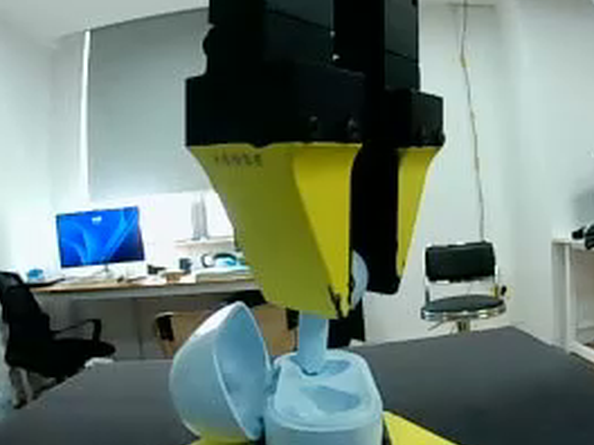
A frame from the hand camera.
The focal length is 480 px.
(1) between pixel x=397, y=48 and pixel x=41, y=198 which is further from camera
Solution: pixel x=41, y=198
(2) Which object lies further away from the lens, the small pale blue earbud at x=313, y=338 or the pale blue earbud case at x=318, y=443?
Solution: small pale blue earbud
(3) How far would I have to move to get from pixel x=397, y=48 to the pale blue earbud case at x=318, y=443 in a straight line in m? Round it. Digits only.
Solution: 0.1
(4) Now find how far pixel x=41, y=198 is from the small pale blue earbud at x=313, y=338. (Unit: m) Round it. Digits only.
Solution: 3.3
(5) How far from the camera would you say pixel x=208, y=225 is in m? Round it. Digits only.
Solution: 3.0
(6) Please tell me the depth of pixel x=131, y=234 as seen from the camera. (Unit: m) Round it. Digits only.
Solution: 2.8
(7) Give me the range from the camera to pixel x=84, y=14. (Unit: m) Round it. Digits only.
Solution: 2.8
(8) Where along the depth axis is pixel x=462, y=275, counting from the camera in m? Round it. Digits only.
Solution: 2.0
